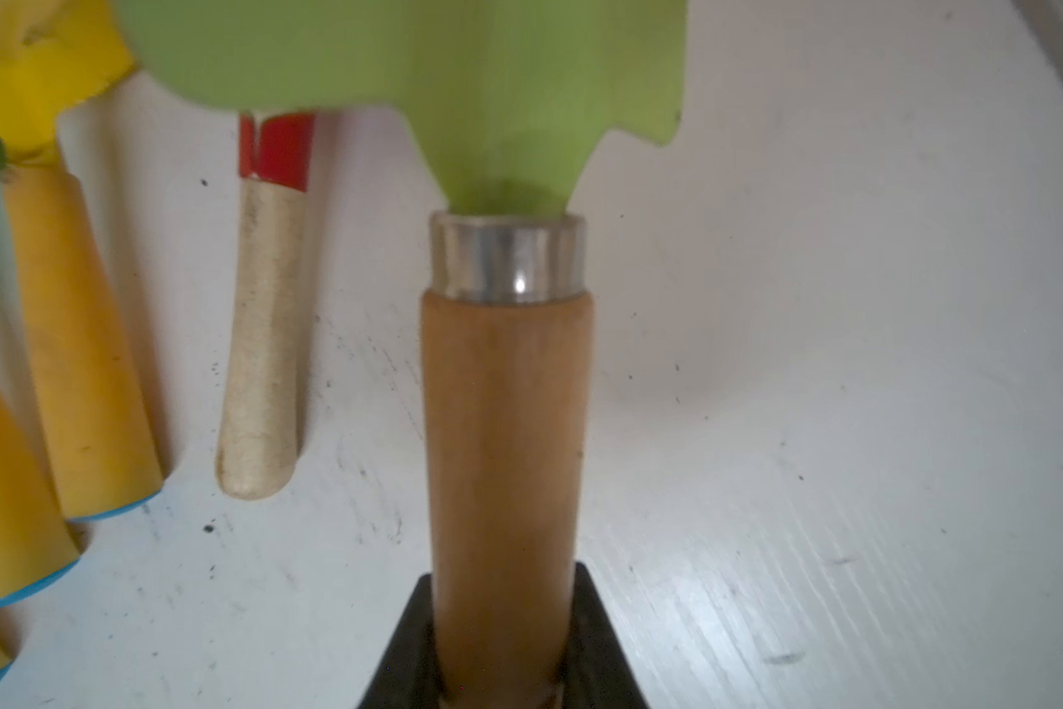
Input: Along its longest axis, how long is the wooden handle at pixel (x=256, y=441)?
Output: 8.7 centimeters.
